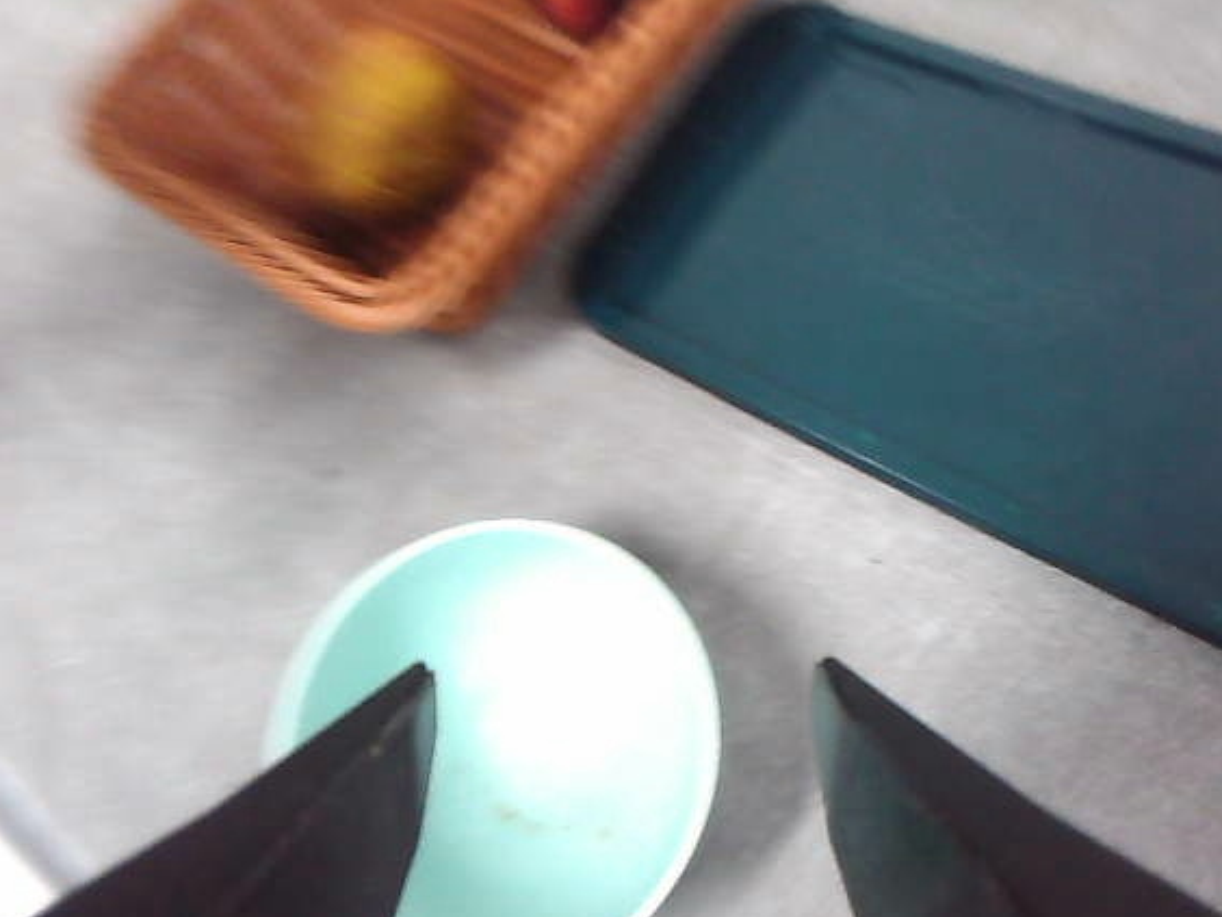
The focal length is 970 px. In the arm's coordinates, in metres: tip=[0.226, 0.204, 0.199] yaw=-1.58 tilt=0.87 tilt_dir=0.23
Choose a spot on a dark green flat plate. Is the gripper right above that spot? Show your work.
Dark green flat plate: pixel (995, 311)
Where the gripper would land: (784, 839)
Offset right in the picture: about 0.081 m
Offset up in the picture: about 0.164 m
Picture right, in the arm's axes = (cos(yaw), sin(yaw)) = (cos(-1.58), sin(-1.58)) = (-0.009, -1.000)
Picture up, in the arm's axes = (-sin(yaw), cos(yaw)) = (1.000, -0.009)
Move = offset right * picture right + offset up * picture up = 0.081 * (-0.009, -1.000) + 0.164 * (1.000, -0.009) = (0.163, -0.082) m
New position = tip + move = (0.226, 0.204) + (0.163, -0.082) = (0.389, 0.122) m
Distance to move = sqrt(0.163^2 + (-0.082)^2) = 0.182 m
Lined up (within 0.02 m)? 0.182 >= 0.02, so no
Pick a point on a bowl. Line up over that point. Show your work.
Bowl: pixel (625, 673)
Where the gripper would land: (784, 839)
Offset right in the picture: about -0.046 m
Offset up in the picture: about 0.049 m
Picture right, in the arm's axes = (cos(yaw), sin(yaw)) = (cos(-1.58), sin(-1.58)) = (-0.009, -1.000)
Picture up, in the arm's axes = (-sin(yaw), cos(yaw)) = (1.000, -0.009)
Move = offset right * picture right + offset up * picture up = -0.046 * (-0.009, -1.000) + 0.049 * (1.000, -0.009) = (0.049, 0.046) m
New position = tip + move = (0.226, 0.204) + (0.049, 0.046) = (0.275, 0.250) m
Distance to move = sqrt(0.049^2 + 0.046^2) = 0.067 m
Lined up already (within 0.02 m)? 0.067 >= 0.02, so no
